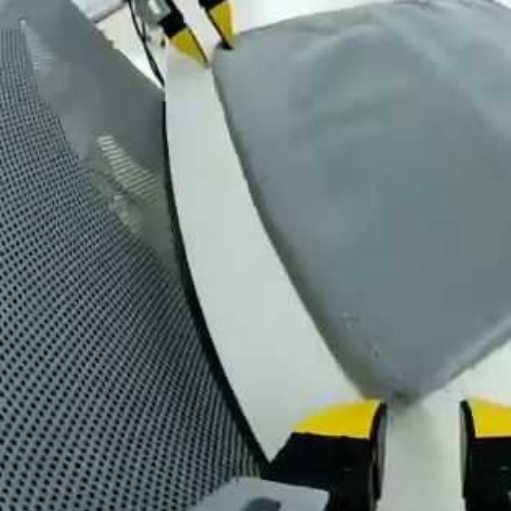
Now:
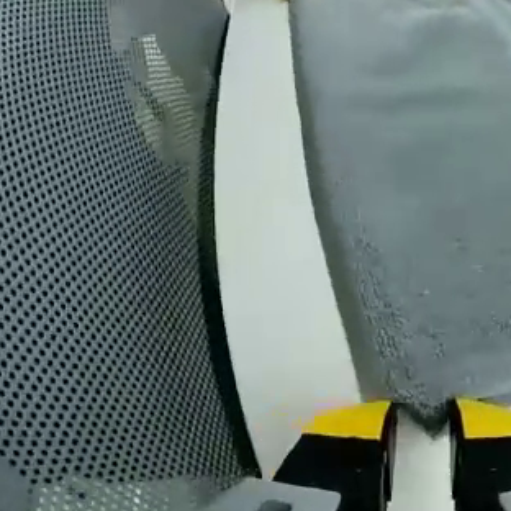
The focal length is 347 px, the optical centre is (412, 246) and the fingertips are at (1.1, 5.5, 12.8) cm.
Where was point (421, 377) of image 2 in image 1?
[399, 356]
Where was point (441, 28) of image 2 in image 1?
[346, 50]
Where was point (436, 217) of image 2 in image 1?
[374, 216]
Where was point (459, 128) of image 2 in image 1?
[380, 132]
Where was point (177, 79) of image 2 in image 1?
[142, 168]
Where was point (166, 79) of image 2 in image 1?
[132, 171]
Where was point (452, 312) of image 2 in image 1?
[413, 290]
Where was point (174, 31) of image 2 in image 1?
[123, 124]
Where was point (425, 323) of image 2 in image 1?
[390, 308]
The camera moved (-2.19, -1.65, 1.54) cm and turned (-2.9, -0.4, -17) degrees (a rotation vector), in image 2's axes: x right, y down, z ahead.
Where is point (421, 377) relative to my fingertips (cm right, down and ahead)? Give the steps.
Match in image 1: (399, 356)
Lens distortion: small
Corrected for the turn = (399, 356) rotated by (2.9, 0.4, 17) degrees = (373, 329)
Disparity in x = 373 - 421 = -48 px
Pixels from centre = 373 - 412 = -39 px
Depth = (focal length × move right - pixels from centre × move ahead) / disparity = (347 × (-2.19) - (-39) × 1.54) / (-48) = (-759.93 - (-60.06)) / (-48) = -699.87 / (-48) = 14.6 cm
Right of the camera ≈ 0.4 cm
Down from the camera ≈ 5.8 cm
From the fingertips = (right, down, depth) - fingertips = (0.4, 5.8, 14.6) - (1.1, 5.5, 12.8) = (-0.7, 0.3, 1.8) cm
If I closed now, would that point be between the fingertips? no
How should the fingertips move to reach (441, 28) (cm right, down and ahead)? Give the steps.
Match in image 1: (346, 50)
Lens distortion: too large to triangulate
Depth ≈ 24.0 cm
Right of the camera ≈ 2.3 cm
Down from the camera ≈ -17.6 cm
From the fingertips = (right, down, depth) - fingertips = (2.3, -17.6, 24.0) - (1.1, 5.5, 12.8) = (1.2, -23.1, 11.2) cm
If I closed now, would that point be between the fingertips? no
